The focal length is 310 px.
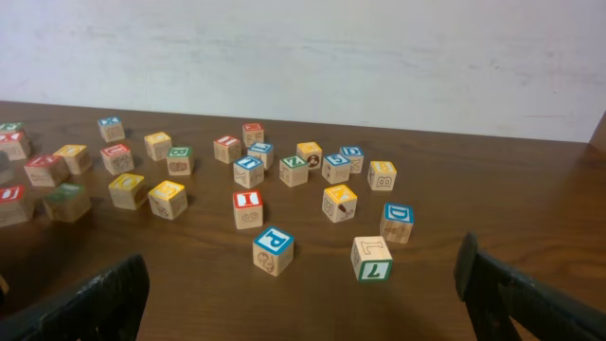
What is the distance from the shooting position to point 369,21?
52.2cm

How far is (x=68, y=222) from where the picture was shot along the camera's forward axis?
0.341 meters

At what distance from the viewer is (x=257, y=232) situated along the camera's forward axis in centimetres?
34.6

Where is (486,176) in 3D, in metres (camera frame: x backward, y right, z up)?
(-0.482, 0.294, -0.012)

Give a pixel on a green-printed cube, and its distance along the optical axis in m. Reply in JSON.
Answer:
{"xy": [372, 258], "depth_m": 0.283}

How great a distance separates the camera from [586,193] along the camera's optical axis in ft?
1.497

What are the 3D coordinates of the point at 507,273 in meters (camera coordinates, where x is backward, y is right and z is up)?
(-0.076, 0.052, -0.026)

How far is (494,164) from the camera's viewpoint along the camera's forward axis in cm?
51.8

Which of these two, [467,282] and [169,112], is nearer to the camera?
[467,282]

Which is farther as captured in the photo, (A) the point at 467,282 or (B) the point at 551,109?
(B) the point at 551,109

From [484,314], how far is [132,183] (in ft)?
1.223

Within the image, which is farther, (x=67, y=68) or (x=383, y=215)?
(x=67, y=68)

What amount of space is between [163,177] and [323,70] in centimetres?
33.5

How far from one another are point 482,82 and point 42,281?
2.278ft

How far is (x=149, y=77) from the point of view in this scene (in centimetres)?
58.7

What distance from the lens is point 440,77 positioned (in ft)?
1.853

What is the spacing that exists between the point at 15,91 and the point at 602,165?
1.118 meters

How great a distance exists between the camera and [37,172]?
381 millimetres
